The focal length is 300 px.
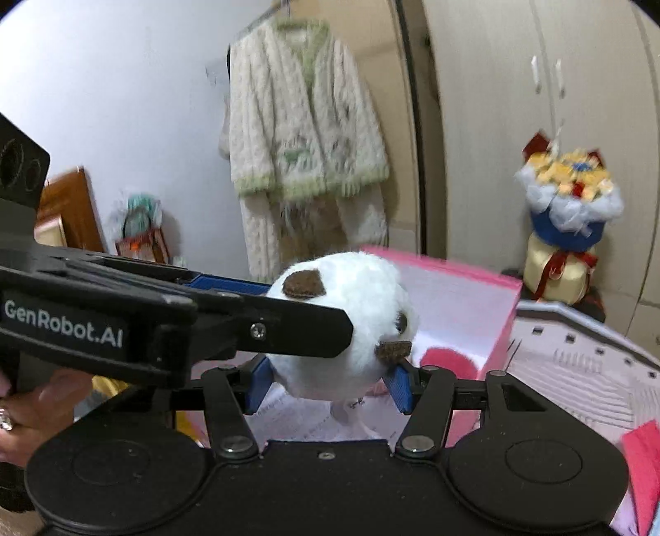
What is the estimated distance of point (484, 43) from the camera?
0.59 metres

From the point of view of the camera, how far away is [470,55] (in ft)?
2.10

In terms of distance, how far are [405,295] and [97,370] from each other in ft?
0.37

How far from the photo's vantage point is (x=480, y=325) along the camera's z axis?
0.32 metres

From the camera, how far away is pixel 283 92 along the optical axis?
2.687ft

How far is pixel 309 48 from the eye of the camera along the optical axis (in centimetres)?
81.7

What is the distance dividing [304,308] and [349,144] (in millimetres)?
1068

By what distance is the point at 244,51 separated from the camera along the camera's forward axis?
730 mm

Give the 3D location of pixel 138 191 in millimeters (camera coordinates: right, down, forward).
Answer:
(-821, -411, 1126)

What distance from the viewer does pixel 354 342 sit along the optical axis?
11.2 centimetres

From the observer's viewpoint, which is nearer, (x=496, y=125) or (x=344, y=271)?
(x=344, y=271)

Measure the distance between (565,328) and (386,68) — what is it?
1.06m

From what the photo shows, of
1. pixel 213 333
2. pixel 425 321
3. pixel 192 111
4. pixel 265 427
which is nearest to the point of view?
pixel 213 333

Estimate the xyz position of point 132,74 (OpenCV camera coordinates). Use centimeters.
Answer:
(-86.7, -94.8, 92.3)

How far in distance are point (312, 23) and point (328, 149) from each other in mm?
502

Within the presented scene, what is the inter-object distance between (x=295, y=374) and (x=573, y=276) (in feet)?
2.42

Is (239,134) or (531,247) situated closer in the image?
(531,247)

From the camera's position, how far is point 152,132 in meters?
1.10

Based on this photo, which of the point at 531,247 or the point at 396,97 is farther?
the point at 396,97

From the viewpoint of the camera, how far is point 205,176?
4.417ft

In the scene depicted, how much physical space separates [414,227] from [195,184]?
102.0 centimetres

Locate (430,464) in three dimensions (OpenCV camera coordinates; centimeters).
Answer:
(2.0, 3.4, 4.9)

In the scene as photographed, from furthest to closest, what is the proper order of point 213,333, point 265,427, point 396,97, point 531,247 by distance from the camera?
point 396,97, point 531,247, point 265,427, point 213,333
